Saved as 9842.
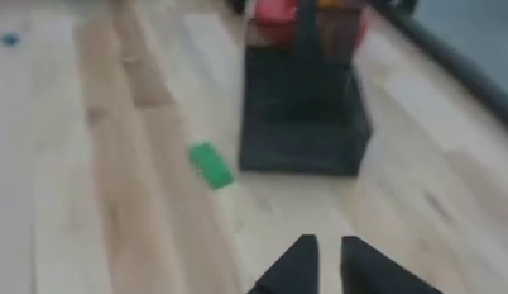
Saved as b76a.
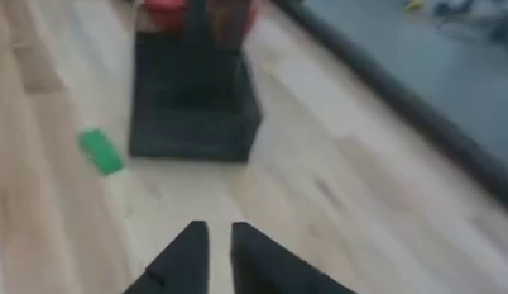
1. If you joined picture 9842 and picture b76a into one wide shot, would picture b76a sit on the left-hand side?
no
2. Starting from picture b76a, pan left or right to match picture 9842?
left
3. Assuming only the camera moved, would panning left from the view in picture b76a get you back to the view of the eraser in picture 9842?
yes
